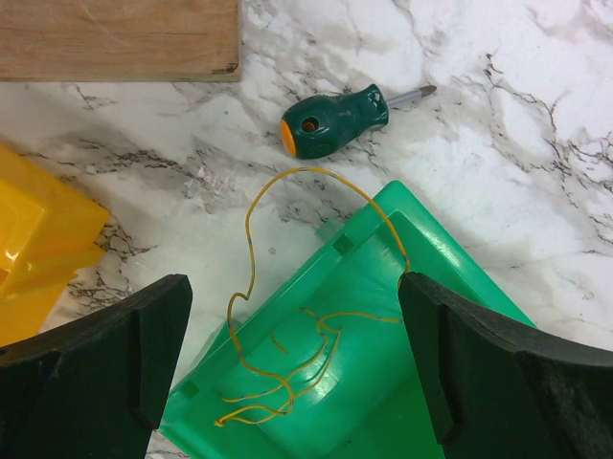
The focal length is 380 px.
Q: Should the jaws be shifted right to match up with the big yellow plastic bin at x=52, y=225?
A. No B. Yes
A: A
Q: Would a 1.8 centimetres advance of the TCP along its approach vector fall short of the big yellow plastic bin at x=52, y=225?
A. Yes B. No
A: A
